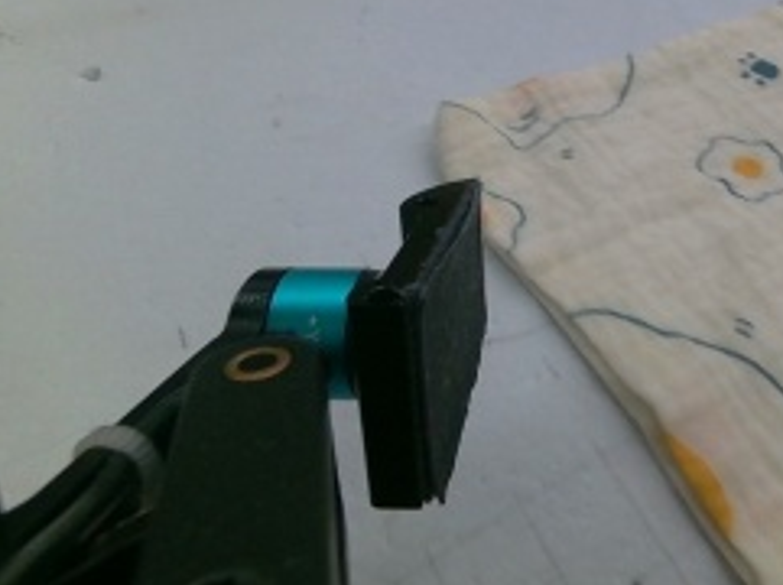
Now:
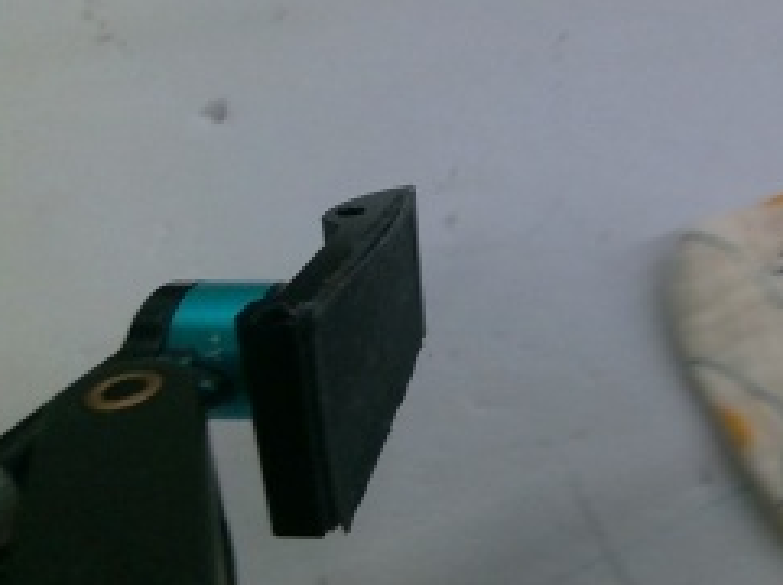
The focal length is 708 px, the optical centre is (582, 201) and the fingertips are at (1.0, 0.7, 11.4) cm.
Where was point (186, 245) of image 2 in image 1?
[72, 156]
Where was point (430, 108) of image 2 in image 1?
[261, 60]
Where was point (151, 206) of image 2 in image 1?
[42, 135]
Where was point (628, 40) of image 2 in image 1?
[415, 4]
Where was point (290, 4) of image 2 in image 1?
[148, 4]
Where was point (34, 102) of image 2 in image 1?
out of view
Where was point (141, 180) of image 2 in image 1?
[33, 120]
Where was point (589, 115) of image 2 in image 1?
[382, 51]
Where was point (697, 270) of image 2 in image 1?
[450, 125]
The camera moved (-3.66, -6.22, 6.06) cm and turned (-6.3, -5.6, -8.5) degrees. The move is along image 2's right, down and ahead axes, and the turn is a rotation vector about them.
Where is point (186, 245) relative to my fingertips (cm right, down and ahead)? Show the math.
Same point in image 1: (72, 156)
Lens distortion: small
Without the rotation = (72, 156) rotated by (6.3, 5.6, 8.5) degrees = (179, 15)
Shift in y = 15 - 245 = -230 px
Pixels from centre = 15 - 201 = -186 px
Depth = (focal length * move down - pixels from centre * move ahead) / shift = (708 * (-6.22) - (-186) * 6.06) / (-230) = (-4403.76 - (-1127.16)) / (-230) = -3276.6 / (-230) = 14.2 cm
Right of the camera = (x - centre x) * depth / focal length = (186 - 582) * 14.2 / 708 = -7.9 cm
Down from the camera = (y - centre y) * depth / focal length = (245 - 201) * 14.2 / 708 = 0.9 cm
From the fingertips = (right, down, depth) - fingertips = (-7.9, 0.9, 14.2) - (1.0, 0.7, 11.4) = (-8.9, 0.2, 2.8) cm
Is that point where the fingertips would close? no
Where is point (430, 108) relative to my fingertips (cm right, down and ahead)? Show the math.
Same point in image 1: (261, 60)
Lens distortion: small
Without the rotation = (261, 60) rotated by (6.3, 5.6, 8.5) degrees = (362, -57)
Shift in y = -57 - 108 = -165 px
Pixels from centre = -57 - 201 = -258 px
Depth = (focal length * move down - pixels from centre * move ahead) / shift = (708 * (-6.22) - (-258) * 6.06) / (-165) = (-4403.76 - (-1563.48)) / (-165) = -2840.28 / (-165) = 17.2 cm
Right of the camera = (x - centre x) * depth / focal length = (430 - 582) * 17.2 / 708 = -3.7 cm
Down from the camera = (y - centre y) * depth / focal length = (108 - 201) * 17.2 / 708 = -2.3 cm
From the fingertips = (right, down, depth) - fingertips = (-3.7, -2.3, 17.2) - (1.0, 0.7, 11.4) = (-4.7, -3.0, 5.8) cm
Is that point where the fingertips would close? no
